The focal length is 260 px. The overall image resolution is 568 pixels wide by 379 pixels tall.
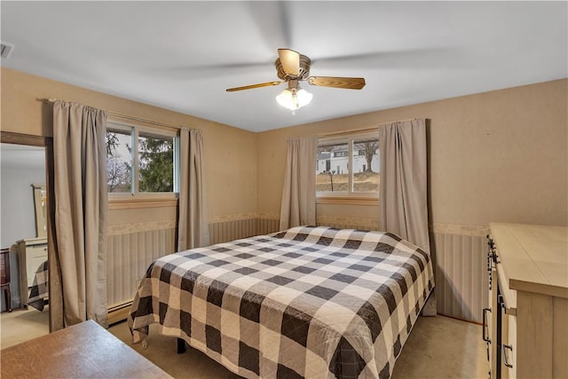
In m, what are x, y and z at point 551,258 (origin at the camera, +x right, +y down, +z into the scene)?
(1.09, 0.28, 1.04)

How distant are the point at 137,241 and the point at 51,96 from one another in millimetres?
1572

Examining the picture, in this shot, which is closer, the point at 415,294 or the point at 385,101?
the point at 415,294

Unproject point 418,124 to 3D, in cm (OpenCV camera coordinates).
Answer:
(148, -71, 281)

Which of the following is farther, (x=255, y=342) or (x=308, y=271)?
(x=308, y=271)

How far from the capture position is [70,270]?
7.35ft

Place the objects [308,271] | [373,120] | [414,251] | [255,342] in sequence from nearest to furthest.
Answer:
[255,342]
[308,271]
[414,251]
[373,120]

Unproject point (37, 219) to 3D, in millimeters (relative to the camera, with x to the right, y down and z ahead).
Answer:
(-2133, 261, 2209)

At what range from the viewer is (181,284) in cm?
186

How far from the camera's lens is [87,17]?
1.45 metres

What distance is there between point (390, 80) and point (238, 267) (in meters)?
2.08

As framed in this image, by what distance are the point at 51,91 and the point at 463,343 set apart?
4243 mm

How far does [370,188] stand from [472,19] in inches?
80.7

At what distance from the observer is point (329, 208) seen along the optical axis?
354 centimetres

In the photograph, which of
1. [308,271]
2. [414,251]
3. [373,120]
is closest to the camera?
[308,271]

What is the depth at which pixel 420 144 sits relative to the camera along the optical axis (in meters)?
2.80

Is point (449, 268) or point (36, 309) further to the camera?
point (449, 268)

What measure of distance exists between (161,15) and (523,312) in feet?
6.80

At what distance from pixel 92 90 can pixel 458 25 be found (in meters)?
3.06

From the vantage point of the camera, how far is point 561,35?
161cm

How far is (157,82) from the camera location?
233cm

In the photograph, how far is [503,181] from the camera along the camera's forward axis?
2455mm

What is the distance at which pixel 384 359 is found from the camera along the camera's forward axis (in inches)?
53.6
